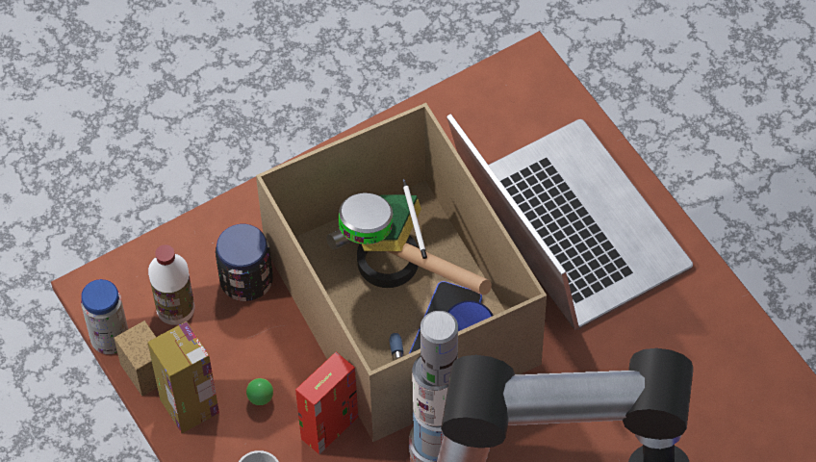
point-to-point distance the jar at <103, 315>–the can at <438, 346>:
0.64 m
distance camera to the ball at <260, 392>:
3.70 m
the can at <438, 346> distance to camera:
3.30 m
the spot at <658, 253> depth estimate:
3.86 m
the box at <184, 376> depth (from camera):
3.57 m
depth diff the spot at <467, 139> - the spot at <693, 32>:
-1.30 m
